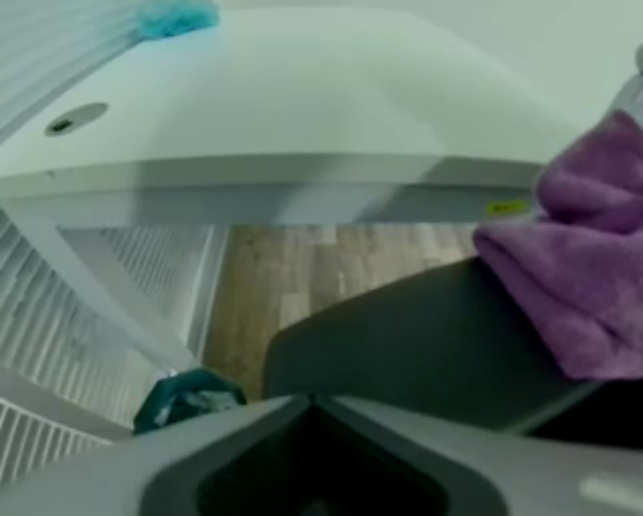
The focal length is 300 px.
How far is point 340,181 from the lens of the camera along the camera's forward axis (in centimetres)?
20.3

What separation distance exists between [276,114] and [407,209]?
12.9 centimetres

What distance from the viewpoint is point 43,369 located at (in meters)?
0.298

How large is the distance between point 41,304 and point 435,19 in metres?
1.246

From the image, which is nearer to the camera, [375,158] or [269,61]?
[375,158]

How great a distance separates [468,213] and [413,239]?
3.071 feet

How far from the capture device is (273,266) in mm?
1044

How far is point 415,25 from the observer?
0.520 meters

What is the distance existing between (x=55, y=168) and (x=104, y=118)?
79 mm

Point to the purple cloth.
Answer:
[613, 245]

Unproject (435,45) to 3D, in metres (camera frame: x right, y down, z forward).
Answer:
(0.183, -0.329, 0.404)

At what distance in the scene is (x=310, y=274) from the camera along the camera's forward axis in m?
1.026

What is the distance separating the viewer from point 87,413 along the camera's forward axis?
36.7cm

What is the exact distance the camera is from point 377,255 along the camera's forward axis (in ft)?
3.577

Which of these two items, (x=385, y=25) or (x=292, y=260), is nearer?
(x=385, y=25)

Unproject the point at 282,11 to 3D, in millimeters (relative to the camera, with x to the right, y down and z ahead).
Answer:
(-85, -588, 598)

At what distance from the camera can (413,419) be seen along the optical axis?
84mm

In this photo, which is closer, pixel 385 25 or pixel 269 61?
pixel 269 61
